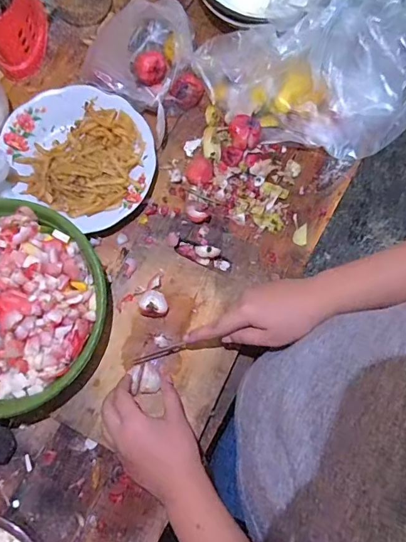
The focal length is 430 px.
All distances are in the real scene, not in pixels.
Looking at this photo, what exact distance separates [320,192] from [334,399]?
1.145 feet

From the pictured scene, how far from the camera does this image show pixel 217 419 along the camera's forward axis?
53.2 centimetres

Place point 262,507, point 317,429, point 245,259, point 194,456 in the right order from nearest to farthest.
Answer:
point 317,429, point 262,507, point 194,456, point 245,259

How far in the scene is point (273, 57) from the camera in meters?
0.514

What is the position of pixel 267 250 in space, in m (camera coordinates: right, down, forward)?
(0.085, -0.029, 0.583)

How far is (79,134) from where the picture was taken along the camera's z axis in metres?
0.578

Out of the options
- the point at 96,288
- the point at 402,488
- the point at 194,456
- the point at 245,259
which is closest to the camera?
the point at 402,488

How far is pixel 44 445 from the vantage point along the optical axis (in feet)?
1.714

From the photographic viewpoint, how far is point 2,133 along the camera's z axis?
555mm

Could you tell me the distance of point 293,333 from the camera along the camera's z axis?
0.458m

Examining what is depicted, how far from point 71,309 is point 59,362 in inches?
2.31

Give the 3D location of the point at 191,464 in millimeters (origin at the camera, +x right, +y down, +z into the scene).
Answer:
(-13, 190, 436)

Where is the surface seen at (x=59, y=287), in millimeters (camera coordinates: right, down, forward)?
(-162, 17, 471)

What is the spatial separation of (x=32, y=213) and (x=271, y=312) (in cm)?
29.9

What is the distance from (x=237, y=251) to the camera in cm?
56.7

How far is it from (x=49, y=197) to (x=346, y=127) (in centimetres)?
41.5

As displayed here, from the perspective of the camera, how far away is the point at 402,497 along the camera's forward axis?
0.215m

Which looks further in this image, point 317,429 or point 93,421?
point 93,421

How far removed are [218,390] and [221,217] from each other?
0.225 meters

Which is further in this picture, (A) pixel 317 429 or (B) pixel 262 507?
(B) pixel 262 507

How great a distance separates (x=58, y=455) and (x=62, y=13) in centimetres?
63.7

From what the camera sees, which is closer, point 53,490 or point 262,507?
point 262,507

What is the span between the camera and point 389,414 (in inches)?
9.67
